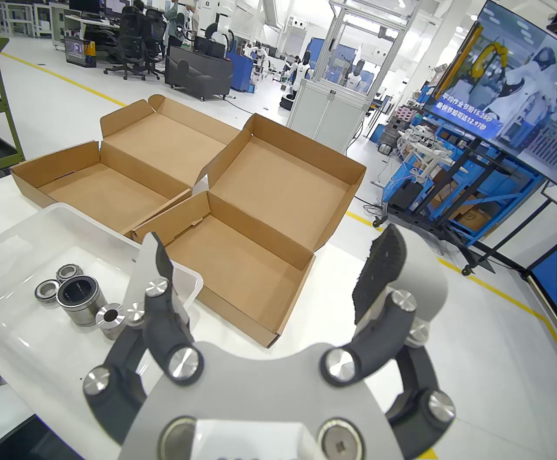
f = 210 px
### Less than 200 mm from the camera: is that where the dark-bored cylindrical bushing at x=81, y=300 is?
No

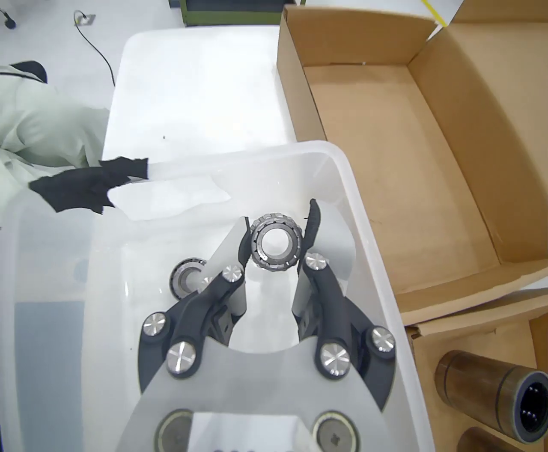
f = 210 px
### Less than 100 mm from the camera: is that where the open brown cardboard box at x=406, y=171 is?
No

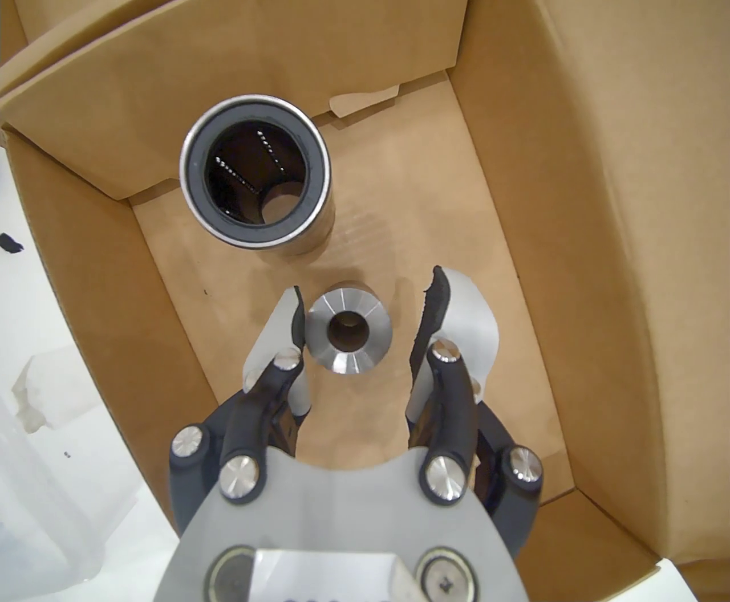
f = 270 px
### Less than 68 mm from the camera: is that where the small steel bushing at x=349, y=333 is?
No

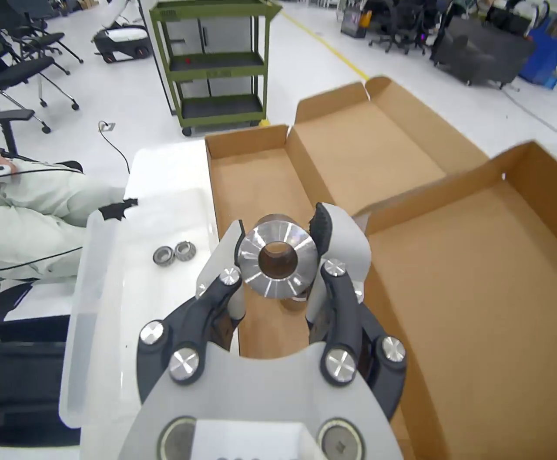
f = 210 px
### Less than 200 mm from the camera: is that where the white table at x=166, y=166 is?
No

